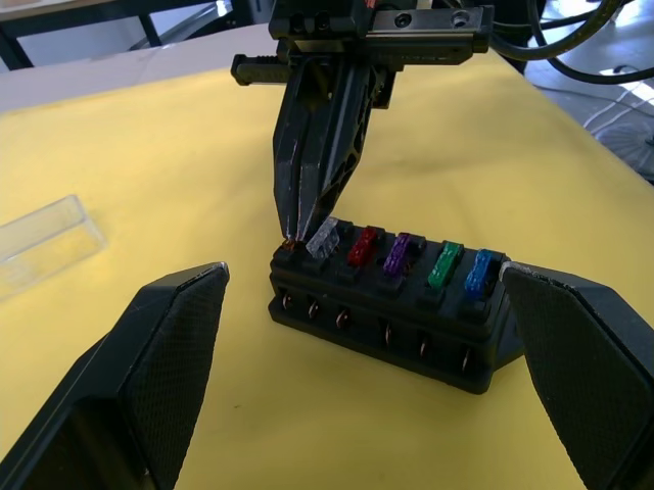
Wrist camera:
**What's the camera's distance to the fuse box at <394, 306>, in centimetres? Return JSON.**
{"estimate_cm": 14.1}

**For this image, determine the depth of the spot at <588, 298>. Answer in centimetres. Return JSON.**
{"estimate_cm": 7.2}

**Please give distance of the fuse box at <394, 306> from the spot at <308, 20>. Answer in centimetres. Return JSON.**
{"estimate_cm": 10.9}

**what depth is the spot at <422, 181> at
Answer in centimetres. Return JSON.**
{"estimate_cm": 23.1}

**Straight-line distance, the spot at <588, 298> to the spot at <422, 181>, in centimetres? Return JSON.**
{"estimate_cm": 16.6}

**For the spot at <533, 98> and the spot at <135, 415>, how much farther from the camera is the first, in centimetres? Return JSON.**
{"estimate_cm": 22.6}

